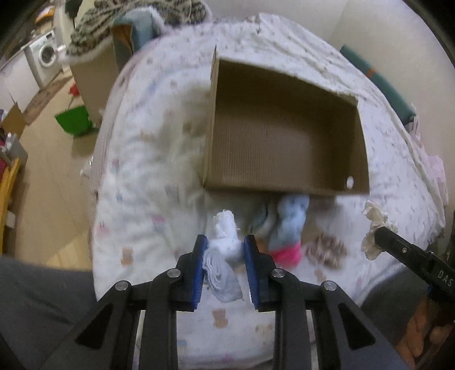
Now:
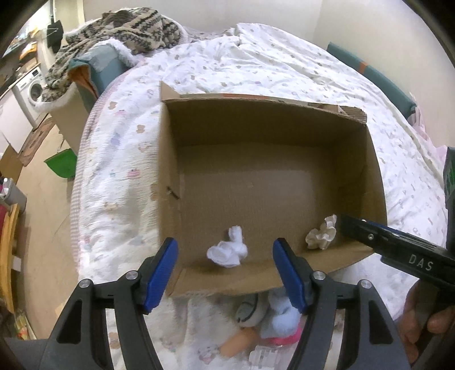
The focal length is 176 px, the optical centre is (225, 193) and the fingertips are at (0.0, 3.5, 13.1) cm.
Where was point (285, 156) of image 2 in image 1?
[292, 120]
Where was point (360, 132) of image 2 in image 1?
[351, 113]
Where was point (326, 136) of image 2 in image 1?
[324, 112]
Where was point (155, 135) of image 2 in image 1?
[187, 90]
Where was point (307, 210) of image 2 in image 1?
[305, 162]
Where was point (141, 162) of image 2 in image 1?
[174, 106]
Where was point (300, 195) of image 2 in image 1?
[301, 150]
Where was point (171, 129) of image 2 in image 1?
[216, 80]
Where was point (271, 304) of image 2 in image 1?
[279, 214]
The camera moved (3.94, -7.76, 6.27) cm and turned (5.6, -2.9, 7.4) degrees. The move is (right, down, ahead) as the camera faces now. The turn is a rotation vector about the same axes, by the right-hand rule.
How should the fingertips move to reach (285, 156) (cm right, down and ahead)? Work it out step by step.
In image 1: (292, 120)
Lens distortion: too large to triangulate
Estimated depth ≈ 26.8 cm
Right of the camera ≈ 9.7 cm
Down from the camera ≈ -6.0 cm
From the fingertips = (right, down, depth) − fingertips = (9.7, -6.0, 26.8) − (0.0, 3.5, 13.1) = (9.7, -9.5, 13.7) cm
Would closing now pinch that exact spot? no
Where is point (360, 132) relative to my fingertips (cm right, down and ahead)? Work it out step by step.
In image 1: (351, 113)
Lens distortion: too large to triangulate
Estimated depth ≈ 20.1 cm
Right of the camera ≈ 21.0 cm
Down from the camera ≈ -9.6 cm
From the fingertips = (right, down, depth) − fingertips = (21.0, -9.6, 20.1) − (0.0, 3.5, 13.1) = (21.0, -13.1, 7.0) cm
Would closing now pinch that exact spot? no
